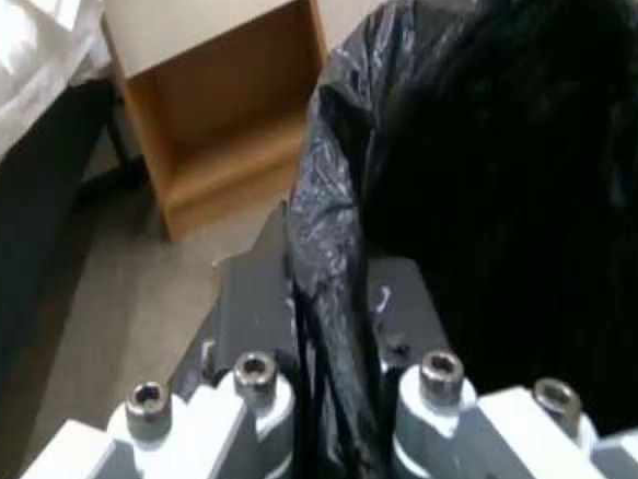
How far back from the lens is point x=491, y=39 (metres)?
0.165 metres.
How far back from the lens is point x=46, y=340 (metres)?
0.998 metres.
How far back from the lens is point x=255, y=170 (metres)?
1.121 metres.
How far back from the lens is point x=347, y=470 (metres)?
0.096 metres.
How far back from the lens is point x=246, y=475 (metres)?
0.084 metres.
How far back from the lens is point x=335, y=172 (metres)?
0.129 metres.
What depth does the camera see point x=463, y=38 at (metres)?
0.158 metres.
